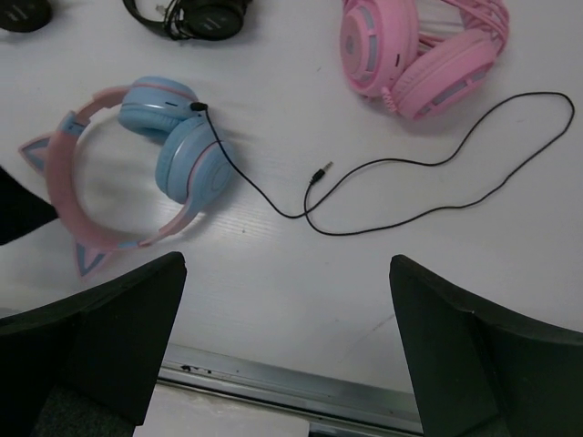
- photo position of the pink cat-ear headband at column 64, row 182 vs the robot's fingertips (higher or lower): higher
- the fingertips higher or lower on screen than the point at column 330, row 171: lower
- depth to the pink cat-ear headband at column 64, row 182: 40 cm
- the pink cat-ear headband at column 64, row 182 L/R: left
